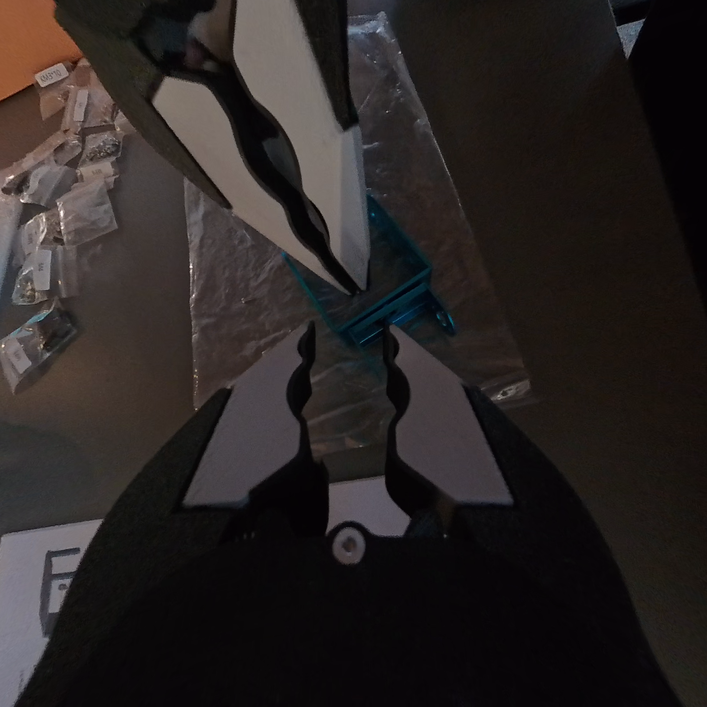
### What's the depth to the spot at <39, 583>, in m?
0.165

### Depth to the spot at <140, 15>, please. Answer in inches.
3.5

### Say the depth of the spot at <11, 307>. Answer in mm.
226

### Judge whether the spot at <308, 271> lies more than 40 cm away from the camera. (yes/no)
No

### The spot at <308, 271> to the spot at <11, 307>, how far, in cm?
23.9

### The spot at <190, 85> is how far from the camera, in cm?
10.0

